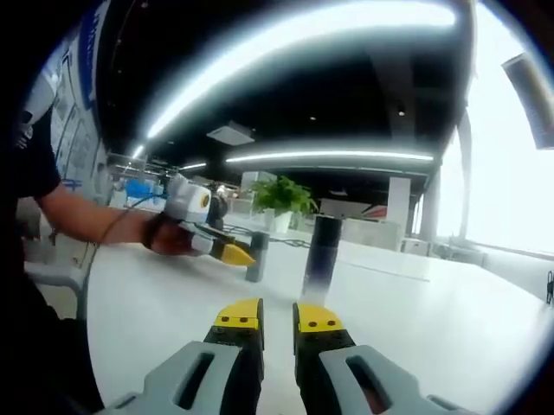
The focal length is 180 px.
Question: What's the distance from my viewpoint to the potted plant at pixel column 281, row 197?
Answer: Maybe 97.1 cm.

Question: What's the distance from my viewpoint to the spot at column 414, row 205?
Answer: Maybe 406.3 cm.

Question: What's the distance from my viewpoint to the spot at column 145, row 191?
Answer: Maybe 111.2 cm.

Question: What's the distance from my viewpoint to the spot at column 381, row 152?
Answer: Maybe 327.7 cm.

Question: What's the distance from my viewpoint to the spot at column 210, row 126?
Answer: Maybe 357.9 cm.

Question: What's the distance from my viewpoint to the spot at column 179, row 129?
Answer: Maybe 361.1 cm.

